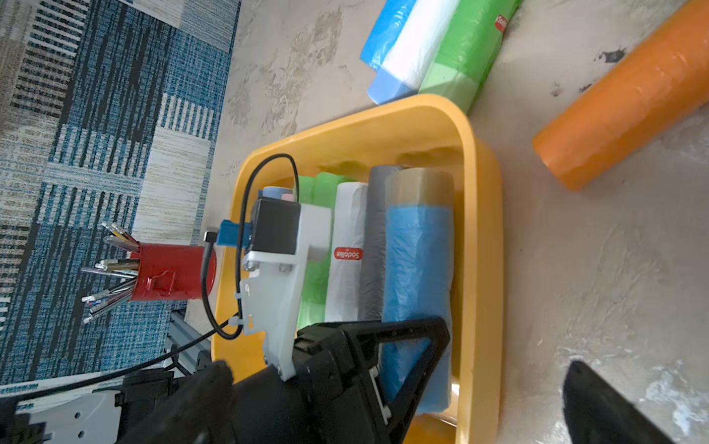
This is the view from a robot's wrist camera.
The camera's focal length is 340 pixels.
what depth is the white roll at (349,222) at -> Roughly 31 cm.
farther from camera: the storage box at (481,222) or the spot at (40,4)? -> The spot at (40,4).
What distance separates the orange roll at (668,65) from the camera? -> Roughly 14 cm.
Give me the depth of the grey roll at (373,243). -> Roughly 29 cm.
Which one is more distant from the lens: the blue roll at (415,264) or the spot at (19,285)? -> The spot at (19,285).
